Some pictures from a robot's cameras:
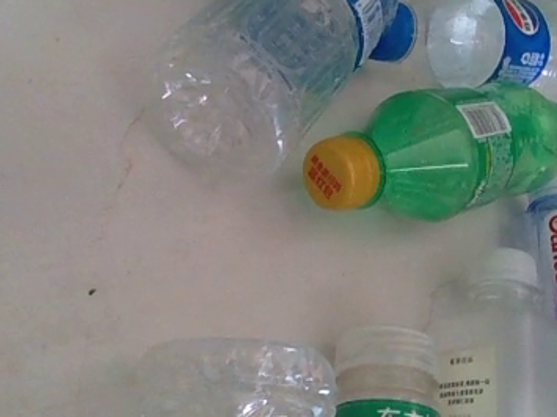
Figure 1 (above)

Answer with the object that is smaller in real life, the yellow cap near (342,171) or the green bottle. the yellow cap
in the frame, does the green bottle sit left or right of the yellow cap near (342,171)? right
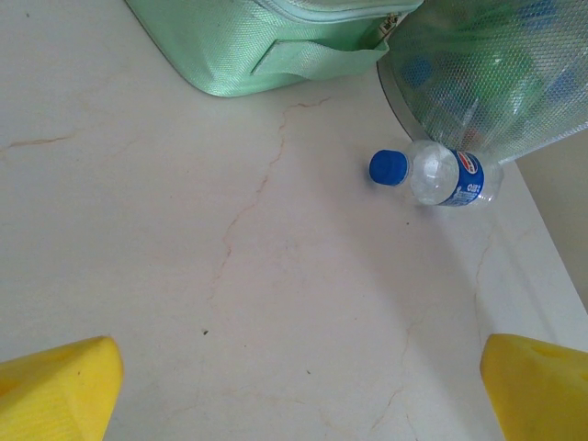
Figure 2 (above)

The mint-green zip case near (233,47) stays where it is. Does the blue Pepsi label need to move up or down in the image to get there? up
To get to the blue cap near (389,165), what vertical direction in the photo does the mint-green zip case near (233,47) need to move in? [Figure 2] down
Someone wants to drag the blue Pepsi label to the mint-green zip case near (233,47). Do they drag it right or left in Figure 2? left
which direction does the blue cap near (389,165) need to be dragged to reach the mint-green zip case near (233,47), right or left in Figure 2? left
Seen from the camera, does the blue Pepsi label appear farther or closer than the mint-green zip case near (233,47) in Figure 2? farther
